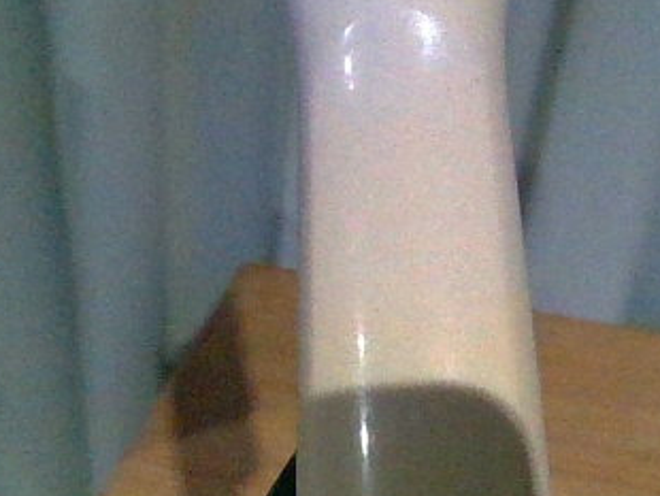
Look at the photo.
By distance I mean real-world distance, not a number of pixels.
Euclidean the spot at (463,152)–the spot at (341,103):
0.5in
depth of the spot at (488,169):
3.4in
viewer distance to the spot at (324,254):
3.3in
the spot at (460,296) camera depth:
3.1in
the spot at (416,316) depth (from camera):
3.1in
